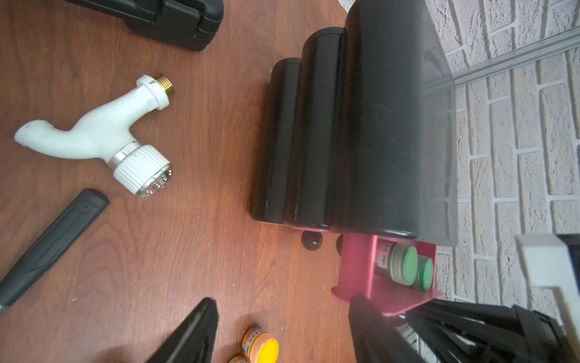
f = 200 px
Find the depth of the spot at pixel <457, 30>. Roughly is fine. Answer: 51 cm.
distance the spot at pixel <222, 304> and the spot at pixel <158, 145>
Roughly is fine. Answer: 18 cm.
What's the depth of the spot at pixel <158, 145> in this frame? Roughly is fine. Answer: 20 cm.
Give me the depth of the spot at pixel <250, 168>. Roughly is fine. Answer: 27 cm.
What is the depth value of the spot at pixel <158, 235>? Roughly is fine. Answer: 19 cm.
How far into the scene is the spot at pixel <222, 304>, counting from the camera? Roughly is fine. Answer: 23 cm.
